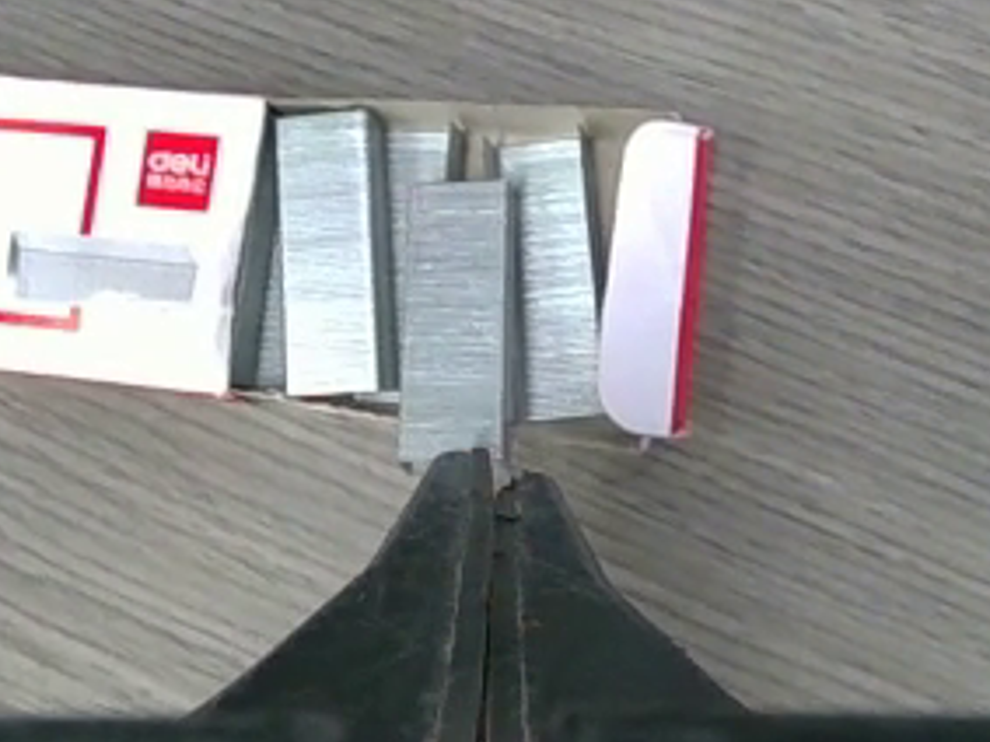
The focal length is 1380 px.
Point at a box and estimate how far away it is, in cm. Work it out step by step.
Location: (40, 229)
Endpoints: (221, 394), (248, 94)
Span in the image = sqrt((248 - 221)^2 + (394 - 94)^2) = 301 px
Actual span: about 3.8 cm
Depth = focal length * actual span / span in the image = 1380 * 3.8 / 301 = 17.4 cm
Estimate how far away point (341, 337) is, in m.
0.17
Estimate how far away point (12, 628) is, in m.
0.18
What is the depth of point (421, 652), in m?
0.09
